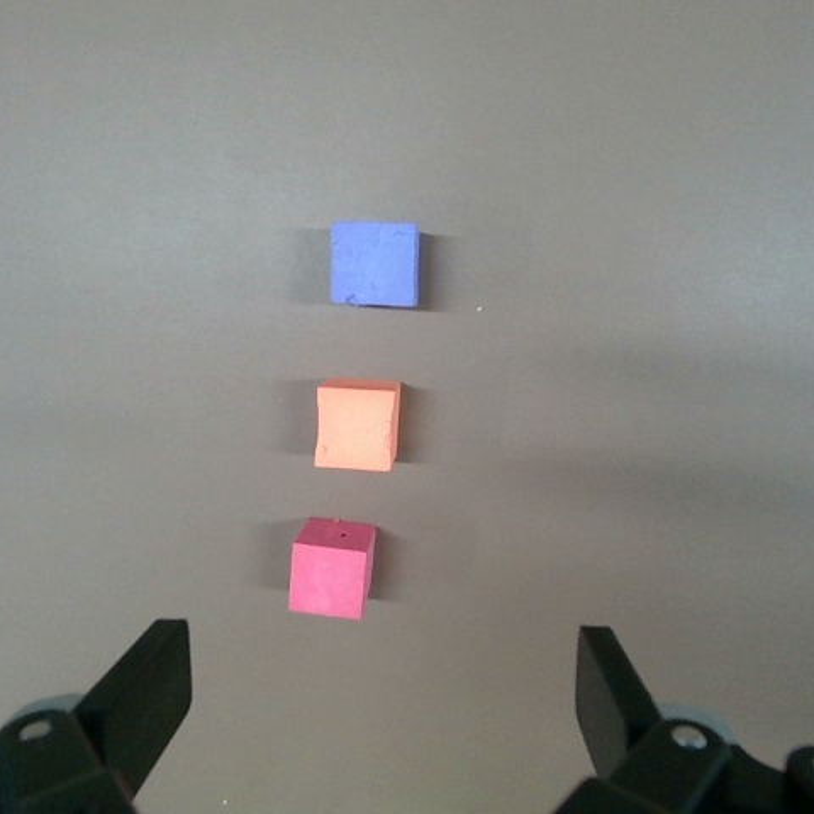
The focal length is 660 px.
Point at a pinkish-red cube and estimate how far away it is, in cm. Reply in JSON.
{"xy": [331, 570], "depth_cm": 52.2}
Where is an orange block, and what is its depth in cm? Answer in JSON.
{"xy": [358, 424], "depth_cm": 49.7}
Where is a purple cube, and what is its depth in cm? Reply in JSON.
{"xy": [375, 263], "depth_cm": 47.4}
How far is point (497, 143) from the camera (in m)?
0.510
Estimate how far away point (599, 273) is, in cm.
52.5
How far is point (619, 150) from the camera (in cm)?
50.6
